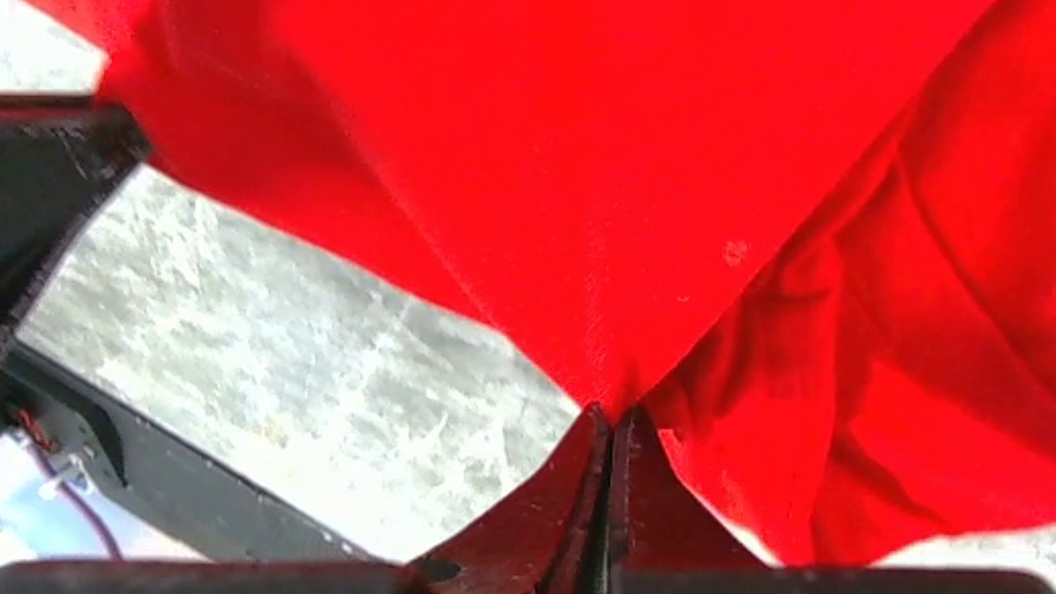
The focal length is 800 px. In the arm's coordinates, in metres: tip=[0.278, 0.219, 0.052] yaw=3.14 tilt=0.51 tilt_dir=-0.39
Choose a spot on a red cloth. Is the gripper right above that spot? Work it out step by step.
Red cloth: pixel (857, 151)
Where the gripper would land: (652, 371)
Error right in the picture ≈ 0.029 m
Error up in the picture ≈ 0.048 m
Picture right, in the arm's axes = (cos(yaw), sin(yaw)) = (cos(3.14), sin(3.14)) = (-1.000, 0.002)
Picture up, in the arm's axes = (-sin(yaw), cos(yaw)) = (-0.002, -1.000)
Move = error right × picture right + error up × picture up = 0.029 × (-1.000, 0.002) + 0.048 × (-0.002, -1.000) = (-0.029, -0.048) m
New position = tip + move = (0.278, 0.219) + (-0.029, -0.048) = (0.249, 0.171) m
Length of the move = √((-0.029)² + (-0.048)²) = 0.056 m
Lined up (within 0.02 m)? 0.056 ≥ 0.02, so no
